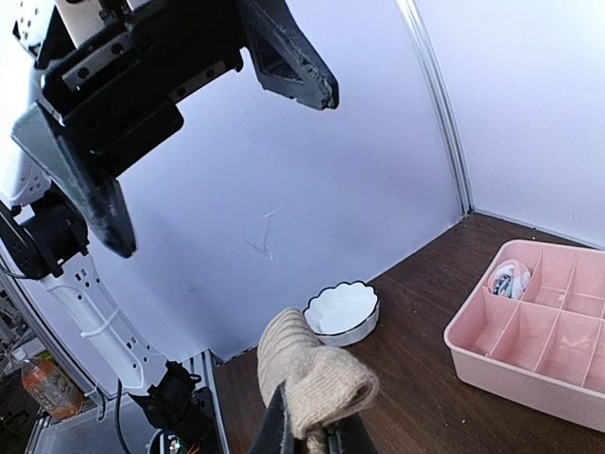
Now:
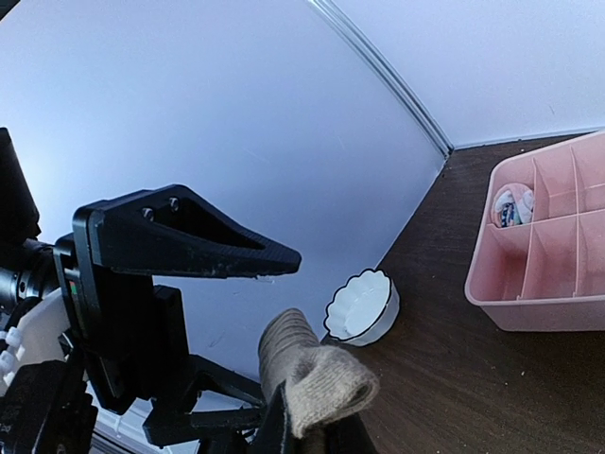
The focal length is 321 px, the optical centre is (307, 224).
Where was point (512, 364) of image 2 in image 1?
[457, 410]
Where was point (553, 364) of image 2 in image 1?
[491, 423]
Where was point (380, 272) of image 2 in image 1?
[370, 288]
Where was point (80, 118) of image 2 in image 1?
hidden
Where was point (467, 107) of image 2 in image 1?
[502, 180]
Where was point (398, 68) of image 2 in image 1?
[458, 120]
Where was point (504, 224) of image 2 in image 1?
[496, 292]
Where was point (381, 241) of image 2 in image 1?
[378, 263]
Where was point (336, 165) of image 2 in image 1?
[369, 180]
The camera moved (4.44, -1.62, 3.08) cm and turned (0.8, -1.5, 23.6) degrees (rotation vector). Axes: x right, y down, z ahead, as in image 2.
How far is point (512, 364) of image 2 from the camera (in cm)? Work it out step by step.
Match in image 1: (457, 410)
Lens distortion: too large to triangulate
Estimated depth ≈ 28.3 cm
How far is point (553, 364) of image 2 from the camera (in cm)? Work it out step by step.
Match in image 1: (491, 423)
Lens distortion: too large to triangulate
Estimated depth ≈ 24.4 cm
